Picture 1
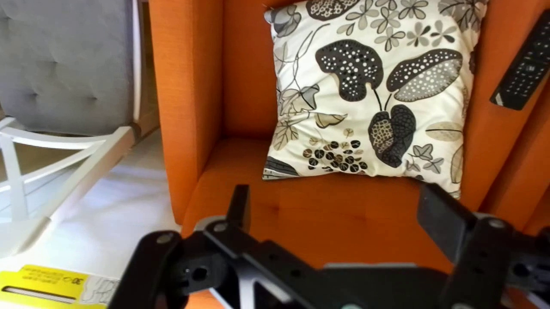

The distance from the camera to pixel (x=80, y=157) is 78.3cm.
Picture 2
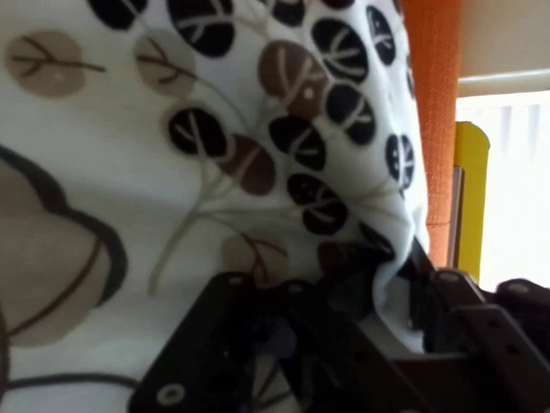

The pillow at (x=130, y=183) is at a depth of 12.8cm.
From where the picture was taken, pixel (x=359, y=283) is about 12.7cm away.
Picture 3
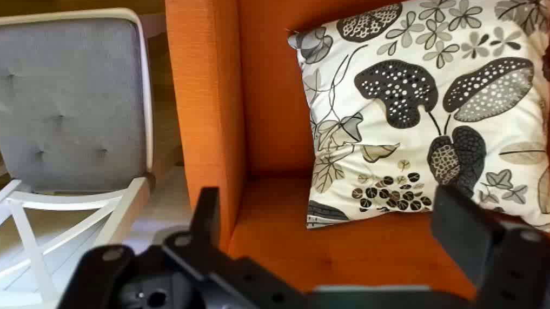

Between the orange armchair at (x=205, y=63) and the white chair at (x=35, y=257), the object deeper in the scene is the white chair.
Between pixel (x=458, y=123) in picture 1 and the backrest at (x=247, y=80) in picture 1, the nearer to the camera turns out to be pixel (x=458, y=123) in picture 1.
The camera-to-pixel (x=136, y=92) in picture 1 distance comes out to 85.0cm.
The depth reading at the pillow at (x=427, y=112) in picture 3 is 70.9cm.
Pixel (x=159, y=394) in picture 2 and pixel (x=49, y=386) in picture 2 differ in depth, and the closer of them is pixel (x=159, y=394) in picture 2.
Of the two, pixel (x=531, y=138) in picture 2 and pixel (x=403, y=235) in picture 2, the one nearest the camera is pixel (x=403, y=235) in picture 2.
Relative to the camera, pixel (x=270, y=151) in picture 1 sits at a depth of 70.4cm.
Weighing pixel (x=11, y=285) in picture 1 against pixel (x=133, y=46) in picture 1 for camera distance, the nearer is pixel (x=11, y=285) in picture 1.
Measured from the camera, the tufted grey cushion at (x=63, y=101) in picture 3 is 88.5cm away.
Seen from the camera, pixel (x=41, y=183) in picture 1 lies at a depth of 73.1cm.
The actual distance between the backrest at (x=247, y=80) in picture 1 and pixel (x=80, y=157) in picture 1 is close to 45.6cm.
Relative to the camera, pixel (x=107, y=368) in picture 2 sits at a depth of 12.9cm.
